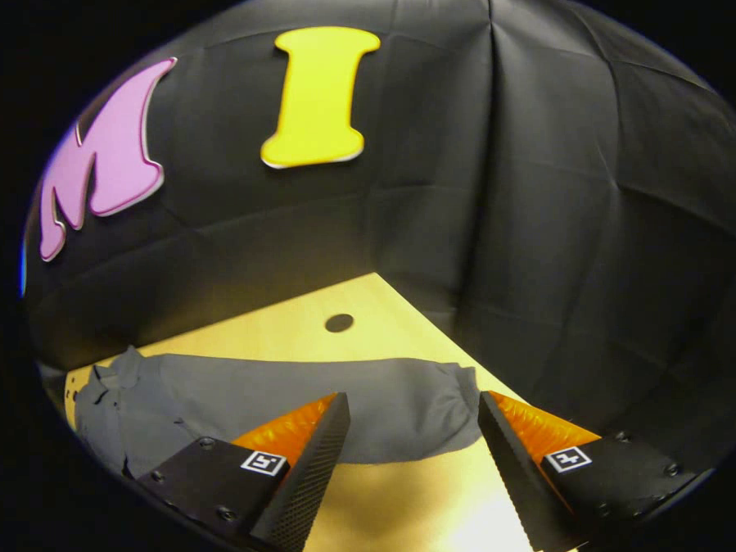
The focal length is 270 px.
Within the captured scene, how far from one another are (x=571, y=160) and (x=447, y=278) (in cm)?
40.7

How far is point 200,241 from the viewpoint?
0.361 meters

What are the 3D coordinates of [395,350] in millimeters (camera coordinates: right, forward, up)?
(42, 400, -133)

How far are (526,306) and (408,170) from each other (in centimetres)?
39.2

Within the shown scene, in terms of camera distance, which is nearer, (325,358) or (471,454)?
(471,454)

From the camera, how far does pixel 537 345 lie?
0.478 m

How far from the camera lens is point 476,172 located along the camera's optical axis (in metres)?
0.460

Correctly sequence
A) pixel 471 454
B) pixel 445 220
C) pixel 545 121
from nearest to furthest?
pixel 471 454
pixel 545 121
pixel 445 220

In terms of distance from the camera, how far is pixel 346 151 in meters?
0.371

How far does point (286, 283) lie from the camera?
1.694 ft

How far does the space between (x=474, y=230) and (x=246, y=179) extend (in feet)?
1.495

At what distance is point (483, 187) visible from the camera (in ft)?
1.543

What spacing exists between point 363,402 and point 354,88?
49.7 centimetres

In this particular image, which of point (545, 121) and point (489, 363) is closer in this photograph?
point (545, 121)

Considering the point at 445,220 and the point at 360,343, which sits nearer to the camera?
the point at 360,343

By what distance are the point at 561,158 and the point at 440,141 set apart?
22.5cm

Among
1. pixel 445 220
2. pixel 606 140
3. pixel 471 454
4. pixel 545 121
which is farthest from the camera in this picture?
pixel 445 220

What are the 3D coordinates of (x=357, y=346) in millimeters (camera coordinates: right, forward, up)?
(-20, 417, -129)

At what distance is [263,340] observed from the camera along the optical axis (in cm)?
45.0

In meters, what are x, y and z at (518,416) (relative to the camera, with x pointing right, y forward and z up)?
(0.065, 0.088, -0.072)

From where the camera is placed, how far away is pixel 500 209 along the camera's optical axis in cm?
45.2

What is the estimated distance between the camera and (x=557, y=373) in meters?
0.452

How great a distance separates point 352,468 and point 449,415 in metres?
0.137
